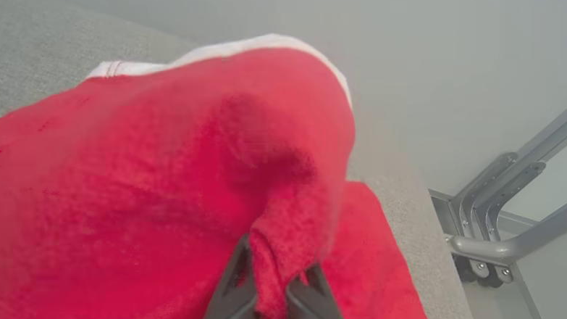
Prompt: Please tell me the depth of pixel 453,27 as seen from the camera. Tell me briefly.
Response: In camera coordinates, pixel 453,27 has a depth of 23.5 inches.

Prompt: how far pixel 506,272 from pixel 453,307
Tell me briefly.
Response: As the crow flies, pixel 506,272 to pixel 453,307 is 24.5 inches.

Prompt: I need to know: is pixel 552,276 over 14 inches from the camera? Answer yes or no.
Response: yes

Prompt: Of the two, pixel 506,272 and pixel 326,40, which is closest to the camera? Tell me briefly.
Response: Measured from the camera, the closer of pixel 506,272 and pixel 326,40 is pixel 326,40.

Prompt: depth of pixel 453,307
Tell me briefly.
Response: Relative to the camera, pixel 453,307 sits at a depth of 9.4 inches.

Prompt: Range to pixel 443,283? Tell me briefly.
Response: Relative to the camera, pixel 443,283 sits at a depth of 9.9 inches.

